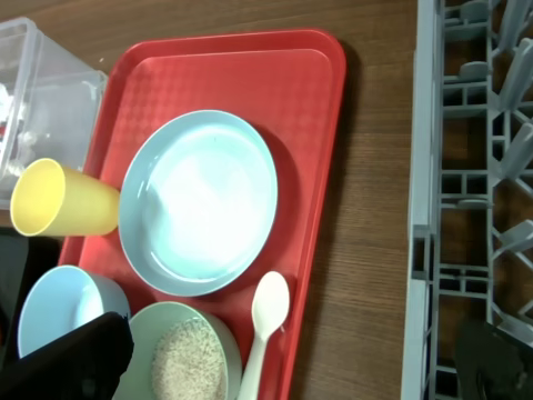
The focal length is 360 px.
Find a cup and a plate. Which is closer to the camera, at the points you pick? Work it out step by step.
Cup: pixel (64, 203), depth: about 33.1 cm
Plate: pixel (200, 185), depth: about 37.2 cm
Compare the depths: 33.1 < 37.2
Answer: cup
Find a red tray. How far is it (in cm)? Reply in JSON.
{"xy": [267, 76], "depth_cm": 37.2}
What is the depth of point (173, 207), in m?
0.379
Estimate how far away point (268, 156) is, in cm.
33.2
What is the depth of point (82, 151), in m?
0.451
